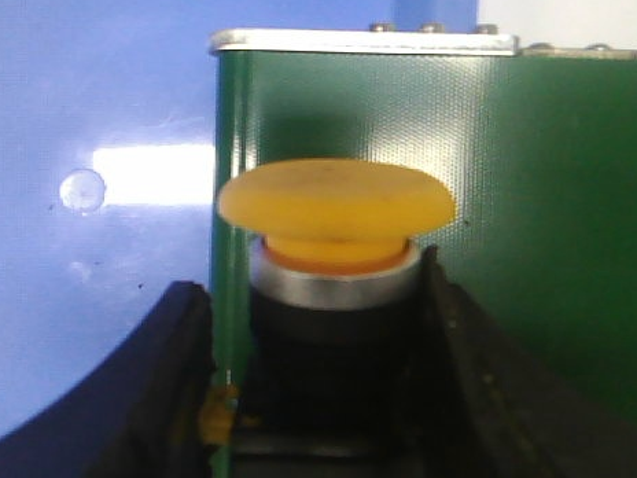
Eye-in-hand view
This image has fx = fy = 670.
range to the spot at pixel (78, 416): 8.0cm
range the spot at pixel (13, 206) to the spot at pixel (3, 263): 2.0cm
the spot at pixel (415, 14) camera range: 23.2cm
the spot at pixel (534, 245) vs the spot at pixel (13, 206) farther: the spot at pixel (13, 206)
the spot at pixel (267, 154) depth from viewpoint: 17.7cm
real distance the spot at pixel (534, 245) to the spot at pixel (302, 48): 8.1cm
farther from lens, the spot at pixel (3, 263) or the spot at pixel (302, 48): the spot at pixel (3, 263)
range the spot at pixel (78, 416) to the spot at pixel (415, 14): 19.2cm
